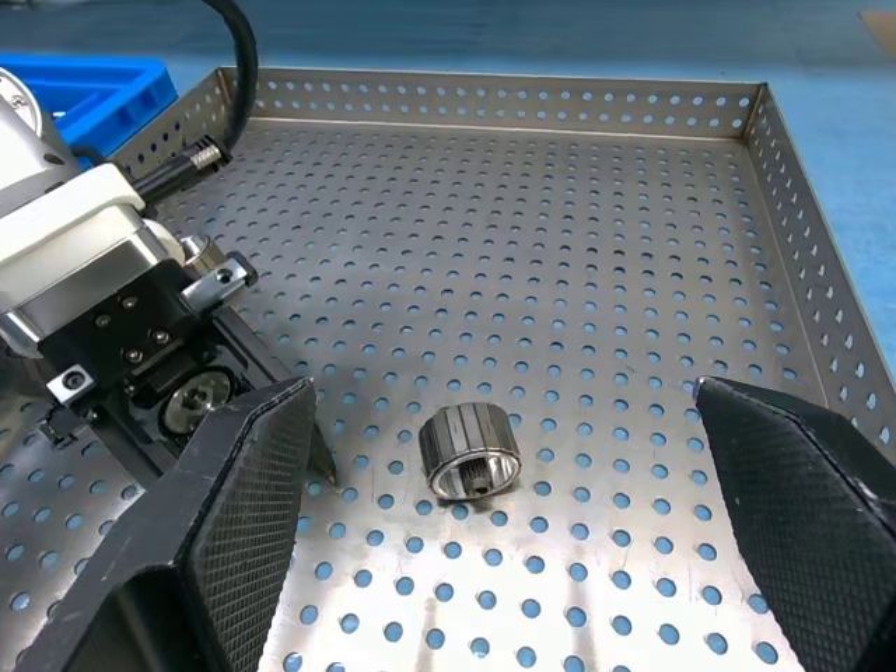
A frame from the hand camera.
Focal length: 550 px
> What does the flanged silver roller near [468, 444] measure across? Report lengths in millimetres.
33 millimetres
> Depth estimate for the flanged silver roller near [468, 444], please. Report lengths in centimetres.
19.2 centimetres
